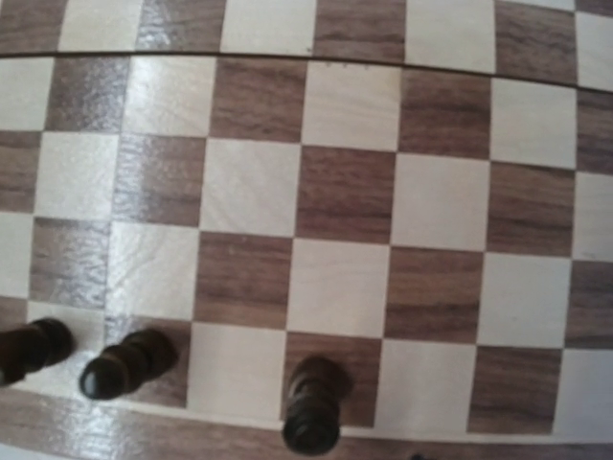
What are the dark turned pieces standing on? A checkered board
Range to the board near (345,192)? About 15.4cm from the camera.
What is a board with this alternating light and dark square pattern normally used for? It is normally used for playing games such as chess or checkers.
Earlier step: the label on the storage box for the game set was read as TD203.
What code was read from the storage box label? The code on the storage box label was TD203.
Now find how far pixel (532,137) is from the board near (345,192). roughly 6.5cm
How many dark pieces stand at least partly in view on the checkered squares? Three
